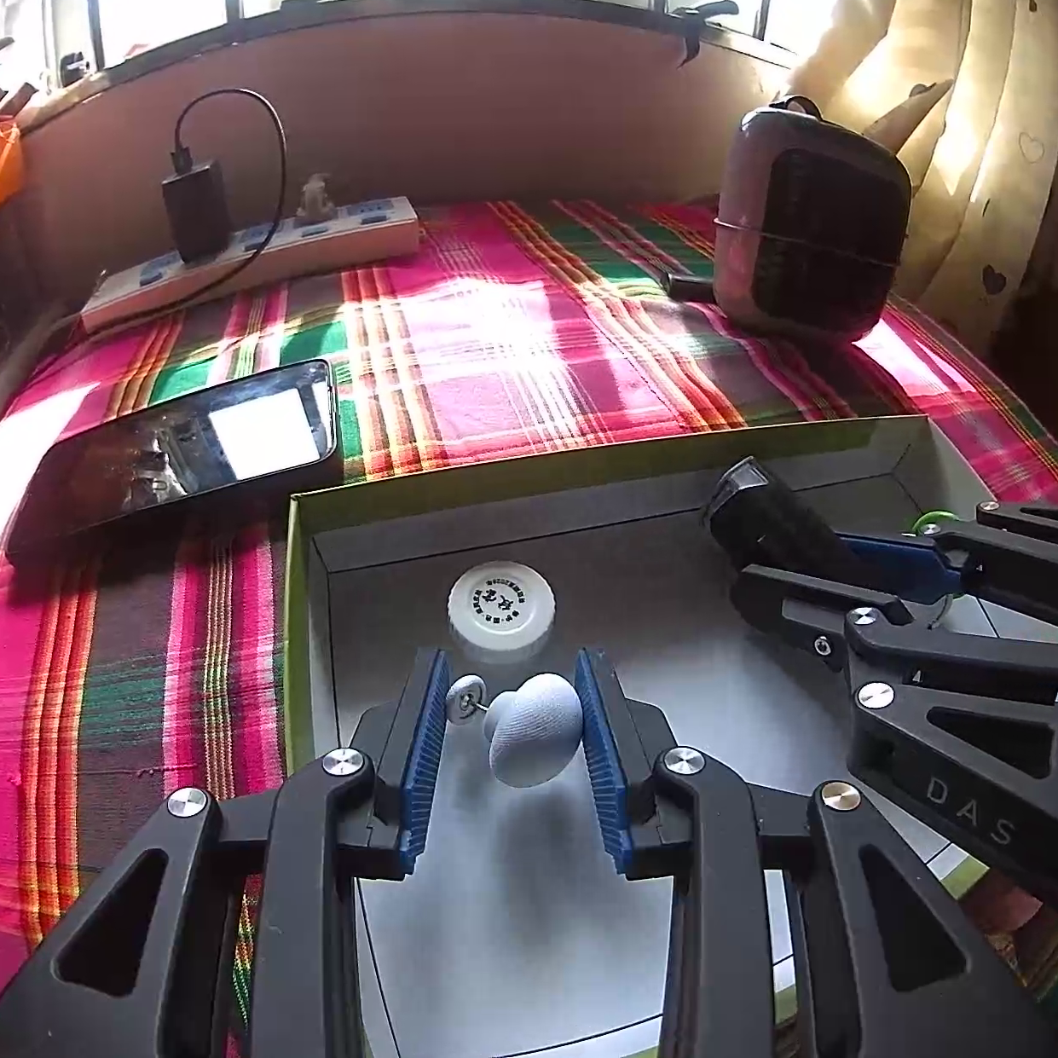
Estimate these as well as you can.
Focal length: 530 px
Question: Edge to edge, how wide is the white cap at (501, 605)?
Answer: Approximately 0.026 m

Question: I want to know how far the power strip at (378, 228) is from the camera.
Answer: Approximately 0.301 m

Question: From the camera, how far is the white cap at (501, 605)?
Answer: Approximately 0.130 m

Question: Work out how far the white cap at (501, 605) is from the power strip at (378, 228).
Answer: Approximately 0.289 m

